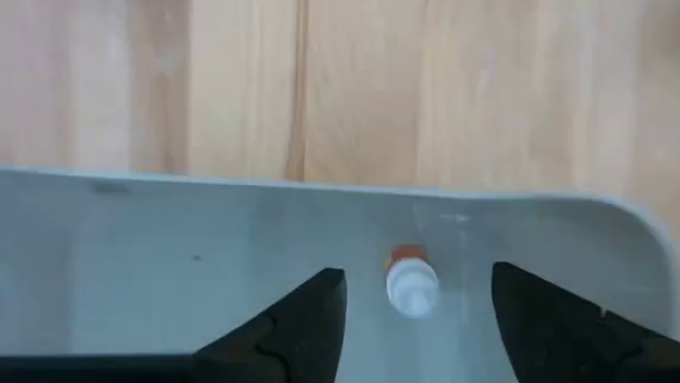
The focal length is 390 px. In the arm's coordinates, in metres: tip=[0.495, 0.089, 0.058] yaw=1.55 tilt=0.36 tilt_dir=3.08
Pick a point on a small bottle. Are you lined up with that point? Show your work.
Small bottle: pixel (422, 286)
Where the gripper would land: (414, 266)
Offset right in the picture ≈ 0.003 m
Offset up in the picture ≈ -0.007 m
Picture right, in the arm's axes = (cos(yaw), sin(yaw)) = (cos(1.55), sin(1.55)) = (0.021, 1.000)
Picture up, in the arm's axes = (-sin(yaw), cos(yaw)) = (-1.000, 0.021)
Move = offset right × picture right + offset up × picture up = 0.003 × (0.021, 1.000) + (-0.007) × (-1.000, 0.021) = (0.007, 0.003) m
New position = tip + move = (0.495, 0.089) + (0.007, 0.003) = (0.502, 0.092) m
Length of the move = √(0.007² + 0.003²) = 0.008 m
Lined up (within 0.02 m)? 0.008 < 0.02, so yes
